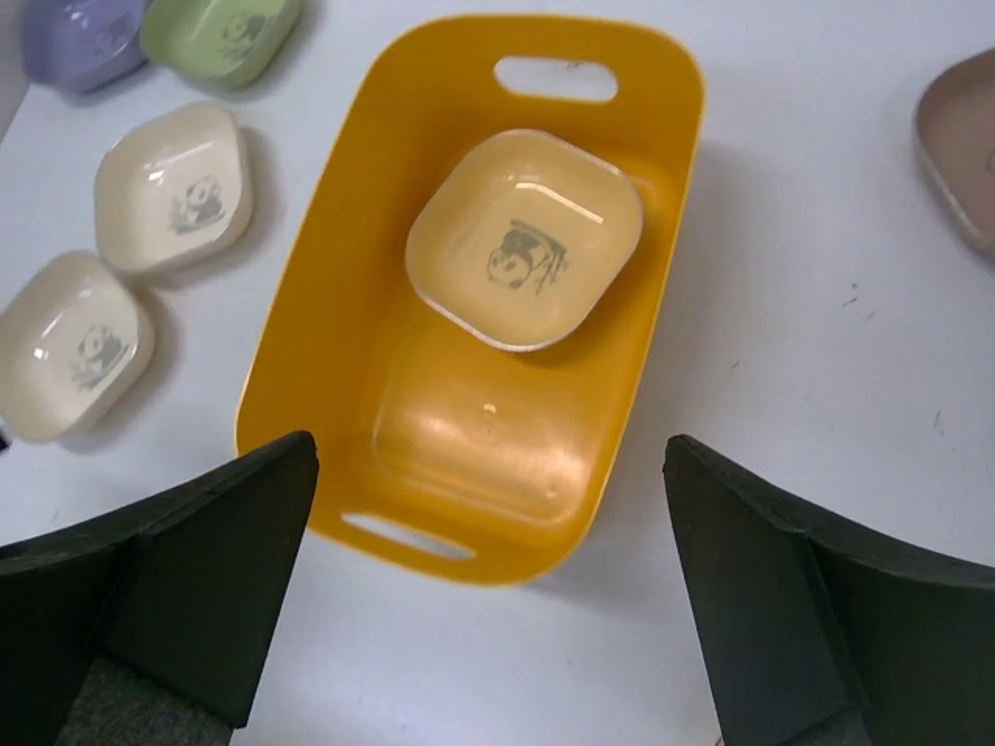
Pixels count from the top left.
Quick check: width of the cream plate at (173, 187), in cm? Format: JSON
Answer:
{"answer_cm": 14.3}
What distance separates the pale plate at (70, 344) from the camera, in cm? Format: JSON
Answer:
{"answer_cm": 53.0}
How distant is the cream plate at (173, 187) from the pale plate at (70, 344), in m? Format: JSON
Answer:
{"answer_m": 0.165}
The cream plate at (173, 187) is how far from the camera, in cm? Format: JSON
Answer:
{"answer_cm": 54.7}
